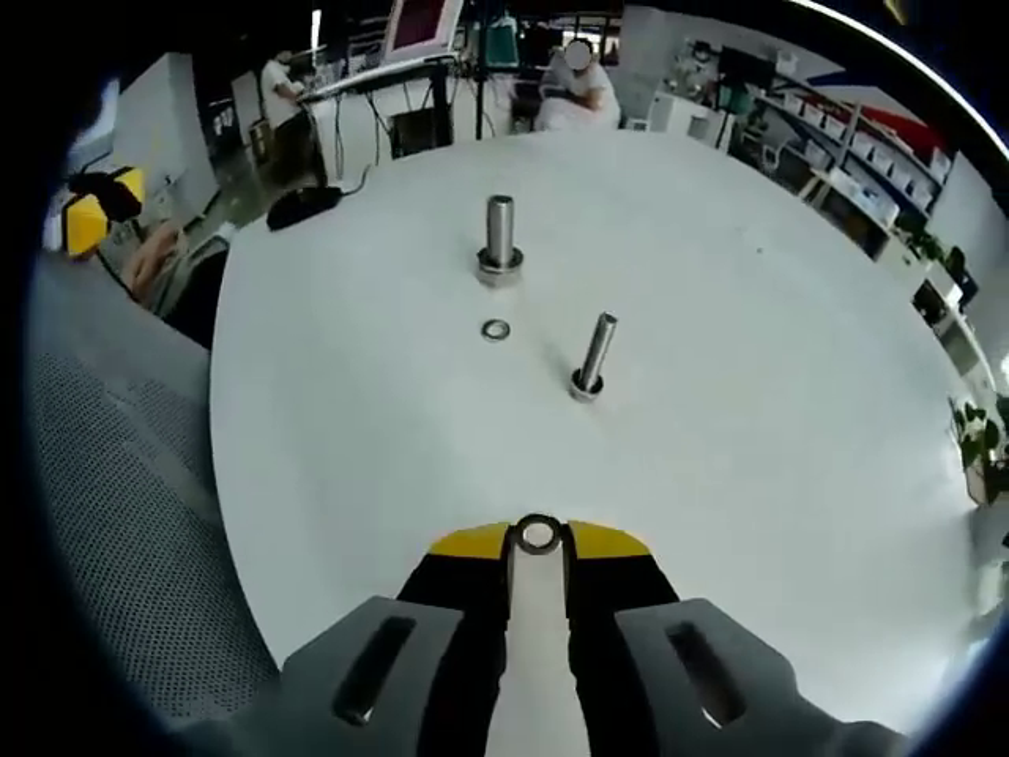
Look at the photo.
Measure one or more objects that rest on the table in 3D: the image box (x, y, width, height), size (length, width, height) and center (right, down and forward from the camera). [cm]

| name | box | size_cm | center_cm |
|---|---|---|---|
| silver metal bolt | [569, 312, 49, 90] | [1.8, 1.2, 5.9] | [4.6, -0.7, 16.9] |

